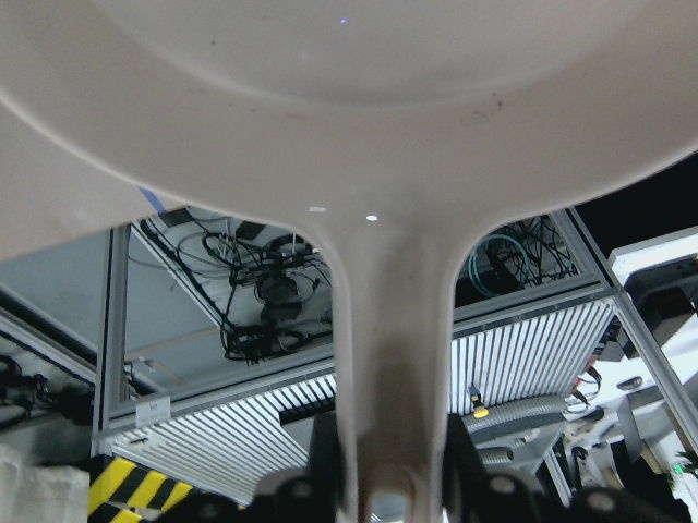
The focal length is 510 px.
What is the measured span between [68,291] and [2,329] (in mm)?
261

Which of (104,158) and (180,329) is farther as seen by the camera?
(180,329)

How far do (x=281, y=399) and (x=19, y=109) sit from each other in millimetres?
1042

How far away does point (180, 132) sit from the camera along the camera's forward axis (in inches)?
5.88

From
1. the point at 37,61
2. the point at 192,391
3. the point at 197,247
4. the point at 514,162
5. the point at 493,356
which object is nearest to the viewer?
the point at 37,61

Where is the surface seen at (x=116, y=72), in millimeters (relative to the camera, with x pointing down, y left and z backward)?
(-55, 67, -144)

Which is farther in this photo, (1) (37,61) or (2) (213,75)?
(2) (213,75)

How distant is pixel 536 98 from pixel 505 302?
3.111 ft

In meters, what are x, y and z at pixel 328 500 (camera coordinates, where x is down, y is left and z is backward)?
(0.052, 0.005, -0.110)

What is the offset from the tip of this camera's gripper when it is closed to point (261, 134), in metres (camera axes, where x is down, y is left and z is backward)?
(-0.100, 0.041, -0.004)

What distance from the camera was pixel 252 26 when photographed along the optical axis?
0.537 ft

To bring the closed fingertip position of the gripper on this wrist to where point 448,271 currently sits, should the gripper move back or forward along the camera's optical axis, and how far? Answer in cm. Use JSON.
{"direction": "back", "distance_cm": 1.9}

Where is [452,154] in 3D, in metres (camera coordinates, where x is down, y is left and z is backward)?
(-0.036, -0.033, -0.167)

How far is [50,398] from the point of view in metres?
2.25

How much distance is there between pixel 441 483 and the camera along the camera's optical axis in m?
0.14

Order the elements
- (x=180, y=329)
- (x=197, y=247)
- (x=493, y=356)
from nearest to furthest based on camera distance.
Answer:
(x=493, y=356) → (x=197, y=247) → (x=180, y=329)

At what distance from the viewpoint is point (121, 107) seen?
0.14 metres

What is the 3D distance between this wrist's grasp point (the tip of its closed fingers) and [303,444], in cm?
121.1

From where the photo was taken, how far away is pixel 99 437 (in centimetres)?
107.4

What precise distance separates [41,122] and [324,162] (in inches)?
3.10

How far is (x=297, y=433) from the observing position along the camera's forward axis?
1209 millimetres

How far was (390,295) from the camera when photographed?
14.4 centimetres

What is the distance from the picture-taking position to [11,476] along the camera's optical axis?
1555mm

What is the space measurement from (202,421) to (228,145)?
106.7cm

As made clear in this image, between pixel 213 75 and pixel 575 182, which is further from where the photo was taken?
pixel 213 75

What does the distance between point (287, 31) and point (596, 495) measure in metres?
0.16

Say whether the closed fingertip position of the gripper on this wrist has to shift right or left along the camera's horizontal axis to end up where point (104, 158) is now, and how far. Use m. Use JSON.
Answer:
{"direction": "left", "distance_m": 0.074}
